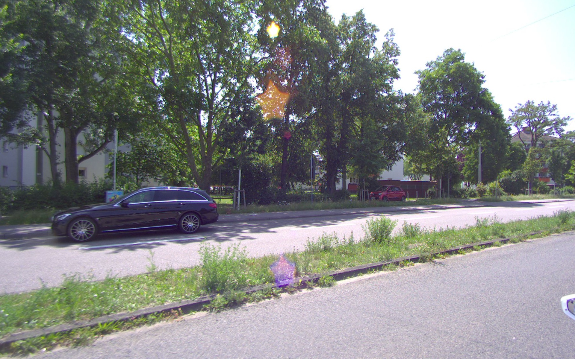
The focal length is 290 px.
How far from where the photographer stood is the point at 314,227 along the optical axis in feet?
32.7

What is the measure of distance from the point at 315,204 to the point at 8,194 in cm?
1563

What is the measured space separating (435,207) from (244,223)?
1335 centimetres

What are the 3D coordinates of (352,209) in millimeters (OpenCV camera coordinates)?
(3603, 1521, 16814)

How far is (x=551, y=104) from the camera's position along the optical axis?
45471 mm

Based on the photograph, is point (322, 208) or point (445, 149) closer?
point (322, 208)

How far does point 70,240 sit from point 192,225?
363 centimetres

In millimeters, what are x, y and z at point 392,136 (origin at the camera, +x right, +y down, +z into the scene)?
(9241, -3889, 26490)

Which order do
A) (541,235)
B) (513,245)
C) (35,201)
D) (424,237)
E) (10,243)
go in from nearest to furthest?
1. (424,237)
2. (513,245)
3. (10,243)
4. (541,235)
5. (35,201)

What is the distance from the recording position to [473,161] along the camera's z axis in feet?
167

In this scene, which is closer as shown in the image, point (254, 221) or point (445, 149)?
point (254, 221)

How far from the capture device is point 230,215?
33.9 feet

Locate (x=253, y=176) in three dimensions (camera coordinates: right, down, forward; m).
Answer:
(-2.62, -0.35, 21.09)

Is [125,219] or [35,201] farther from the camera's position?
[35,201]

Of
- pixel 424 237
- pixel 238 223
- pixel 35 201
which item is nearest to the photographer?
pixel 424 237

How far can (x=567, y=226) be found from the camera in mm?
9951

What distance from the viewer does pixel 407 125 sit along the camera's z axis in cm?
2866

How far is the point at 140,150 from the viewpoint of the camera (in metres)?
33.0

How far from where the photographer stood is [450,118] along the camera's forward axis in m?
30.5

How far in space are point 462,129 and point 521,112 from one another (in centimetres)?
2656

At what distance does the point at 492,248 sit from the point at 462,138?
109 ft

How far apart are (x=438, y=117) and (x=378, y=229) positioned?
3205 cm

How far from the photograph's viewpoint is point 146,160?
31.8 meters
